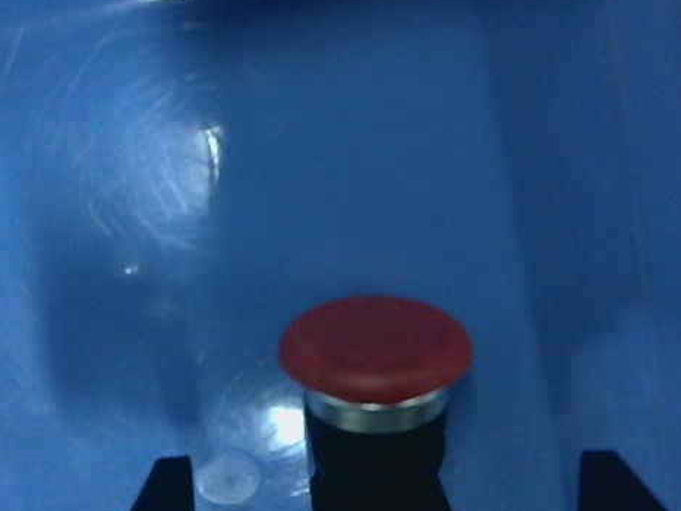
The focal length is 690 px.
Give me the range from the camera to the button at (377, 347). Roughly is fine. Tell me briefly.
Estimated at 15 centimetres.
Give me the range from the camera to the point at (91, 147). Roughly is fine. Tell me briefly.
Estimated at 15 centimetres.
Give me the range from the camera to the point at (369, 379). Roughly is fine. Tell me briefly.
Estimated at 14 centimetres.
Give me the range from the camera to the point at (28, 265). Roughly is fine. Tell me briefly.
Estimated at 16 centimetres.
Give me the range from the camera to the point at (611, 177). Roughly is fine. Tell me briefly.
Estimated at 17 centimetres.
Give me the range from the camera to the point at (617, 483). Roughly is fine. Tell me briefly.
Estimated at 12 centimetres.
